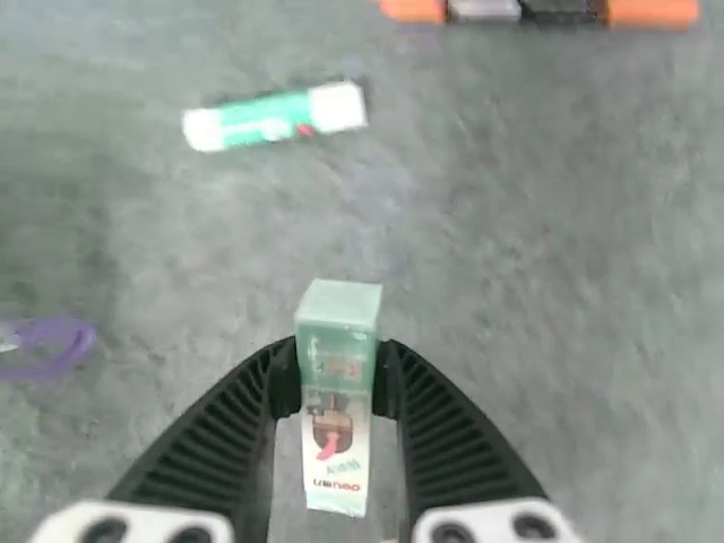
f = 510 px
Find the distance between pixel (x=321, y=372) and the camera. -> About 12.2 centimetres.
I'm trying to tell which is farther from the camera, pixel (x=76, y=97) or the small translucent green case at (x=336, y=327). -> Pixel (x=76, y=97).
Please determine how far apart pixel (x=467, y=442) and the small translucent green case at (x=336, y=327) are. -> About 3.9 centimetres.
